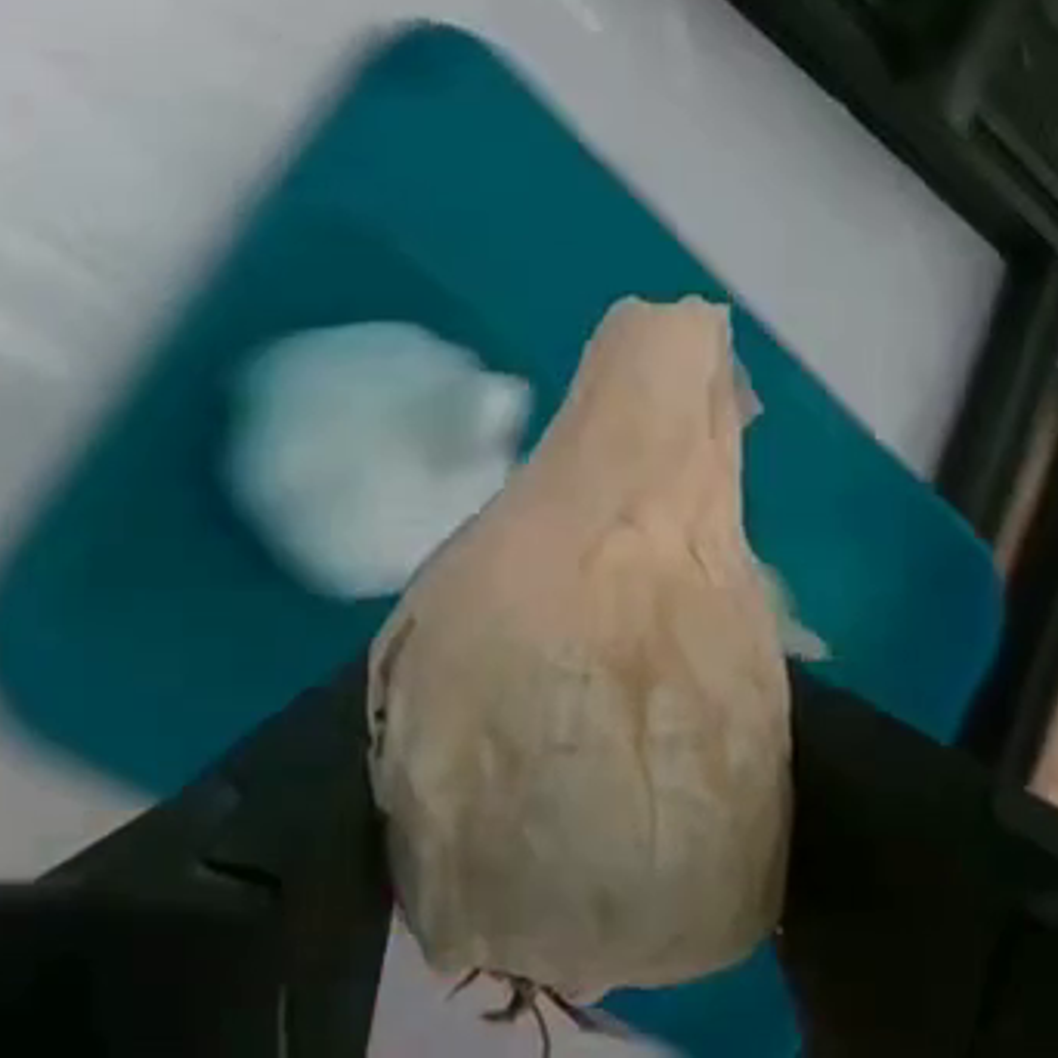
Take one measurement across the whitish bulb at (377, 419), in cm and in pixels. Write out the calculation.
Actual size ≈ 5.3 cm
Edge pixels: (260, 537), (452, 345)
Size in the image = √((452 - 260)² + (537 - 345)²) = 272 px
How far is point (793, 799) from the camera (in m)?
0.085
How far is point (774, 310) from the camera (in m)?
0.272
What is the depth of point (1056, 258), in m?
0.302
